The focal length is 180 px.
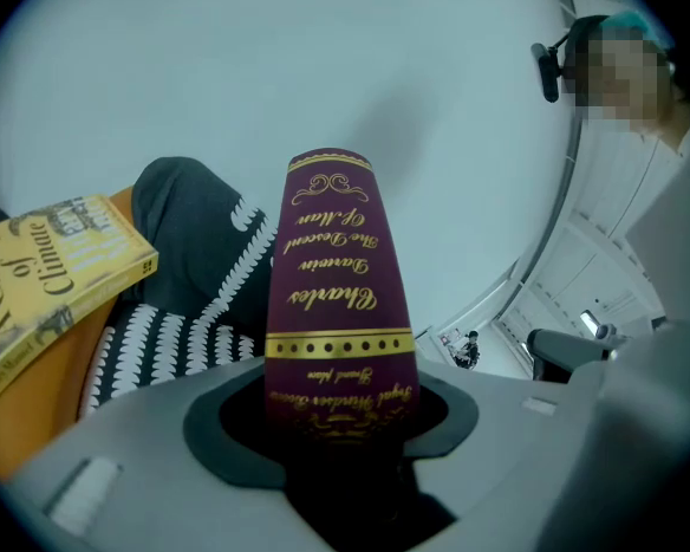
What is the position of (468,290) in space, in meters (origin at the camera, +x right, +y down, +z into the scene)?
(1.043, 0.125, 1.353)

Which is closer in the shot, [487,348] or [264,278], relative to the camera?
[264,278]

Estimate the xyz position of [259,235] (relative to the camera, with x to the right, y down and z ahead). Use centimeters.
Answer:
(-18.4, -8.7, 35.4)

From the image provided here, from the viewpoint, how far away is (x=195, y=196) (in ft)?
0.80

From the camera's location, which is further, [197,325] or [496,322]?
[496,322]

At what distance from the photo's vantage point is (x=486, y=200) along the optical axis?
2.202 ft

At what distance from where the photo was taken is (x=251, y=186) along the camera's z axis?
0.33 m

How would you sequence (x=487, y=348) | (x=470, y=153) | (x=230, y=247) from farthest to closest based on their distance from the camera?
(x=487, y=348) → (x=470, y=153) → (x=230, y=247)

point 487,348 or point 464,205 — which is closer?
point 464,205

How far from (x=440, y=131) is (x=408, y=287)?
2.255ft

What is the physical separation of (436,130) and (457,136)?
102 mm

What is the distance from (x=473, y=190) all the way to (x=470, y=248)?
1.313ft

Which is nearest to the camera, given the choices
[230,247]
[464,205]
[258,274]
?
[230,247]

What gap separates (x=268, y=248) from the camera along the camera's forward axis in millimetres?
377

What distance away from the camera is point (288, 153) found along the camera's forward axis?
315mm

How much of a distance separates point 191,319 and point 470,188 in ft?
3.32

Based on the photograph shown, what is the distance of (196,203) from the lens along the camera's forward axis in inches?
9.79

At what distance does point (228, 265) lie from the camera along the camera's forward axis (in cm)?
33.5

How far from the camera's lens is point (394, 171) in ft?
1.43

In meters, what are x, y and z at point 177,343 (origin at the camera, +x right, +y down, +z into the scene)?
(-0.345, 0.145, 0.273)

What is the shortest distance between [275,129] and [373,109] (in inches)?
8.74

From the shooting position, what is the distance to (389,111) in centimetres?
32.0

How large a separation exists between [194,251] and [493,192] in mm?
1107
